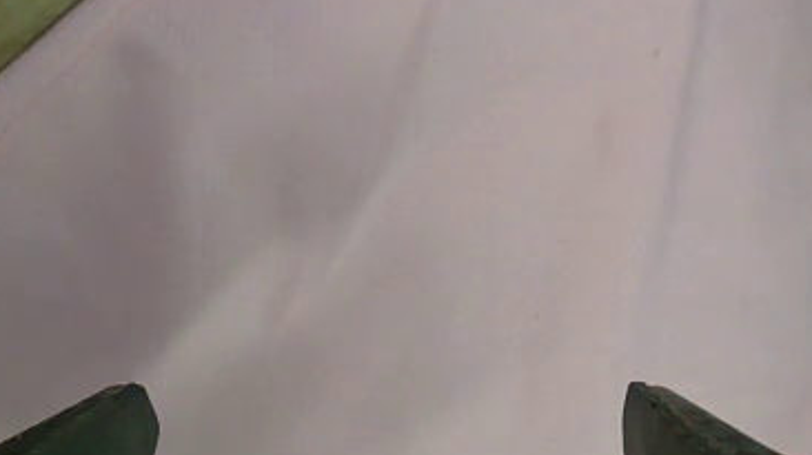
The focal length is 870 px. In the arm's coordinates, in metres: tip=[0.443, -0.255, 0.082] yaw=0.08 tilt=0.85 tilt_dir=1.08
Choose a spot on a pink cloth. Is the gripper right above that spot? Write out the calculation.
Pink cloth: at (544, 83)
Spot straight below the gripper: (254, 328)
Offset right in the image ~ 0.083 m
Offset up in the image ~ 0.057 m
Image right, in the arm's axes = (cos(yaw), sin(yaw)) = (cos(0.08), sin(0.08)) = (0.997, 0.080)
Image up, in the arm's axes = (-sin(yaw), cos(yaw)) = (-0.080, 0.997)
Move = offset right * image right + offset up * image up = 0.083 * (0.997, 0.080) + 0.057 * (-0.080, 0.997) = (0.078, 0.063) m
New position = tip + move = (0.443, -0.255) + (0.078, 0.063) = (0.521, -0.192) m
Distance to move = sqrt(0.078**2 + 0.063**2) = 0.100 m
Lined up (within 0.02 m)? 0.100 >= 0.02, so no
